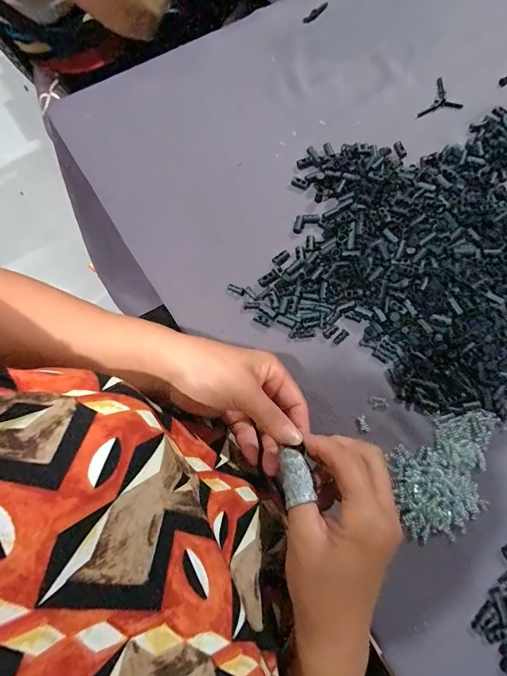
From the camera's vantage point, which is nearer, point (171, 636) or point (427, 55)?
point (171, 636)

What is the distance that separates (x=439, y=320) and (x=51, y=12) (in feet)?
2.227

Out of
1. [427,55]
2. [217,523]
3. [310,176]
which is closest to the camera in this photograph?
[217,523]

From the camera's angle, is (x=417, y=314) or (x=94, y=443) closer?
(x=94, y=443)

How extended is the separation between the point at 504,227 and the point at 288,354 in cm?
27.6

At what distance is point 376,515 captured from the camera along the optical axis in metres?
0.220

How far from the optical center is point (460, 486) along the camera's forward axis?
12.76 inches

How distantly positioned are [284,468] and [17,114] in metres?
1.553

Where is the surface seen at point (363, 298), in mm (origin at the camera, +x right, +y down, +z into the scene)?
(112, -40, 362)

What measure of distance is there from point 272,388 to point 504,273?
0.279 metres

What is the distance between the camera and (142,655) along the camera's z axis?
0.169 metres

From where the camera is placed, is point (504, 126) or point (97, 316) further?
point (504, 126)

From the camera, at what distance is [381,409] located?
345 millimetres

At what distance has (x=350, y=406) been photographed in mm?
348

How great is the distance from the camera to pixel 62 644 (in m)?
0.150

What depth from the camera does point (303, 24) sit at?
0.485 metres

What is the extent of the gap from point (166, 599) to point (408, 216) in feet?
1.266

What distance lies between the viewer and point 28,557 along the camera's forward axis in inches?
6.18

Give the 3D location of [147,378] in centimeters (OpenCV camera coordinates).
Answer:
(-8.3, 3.2, 27.9)

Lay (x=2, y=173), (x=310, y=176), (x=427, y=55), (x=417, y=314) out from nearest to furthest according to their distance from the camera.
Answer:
(x=417, y=314) → (x=310, y=176) → (x=427, y=55) → (x=2, y=173)

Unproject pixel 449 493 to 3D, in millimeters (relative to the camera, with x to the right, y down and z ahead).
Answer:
(177, 141, 321)

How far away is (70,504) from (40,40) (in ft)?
2.324

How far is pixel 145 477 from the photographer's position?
203 millimetres
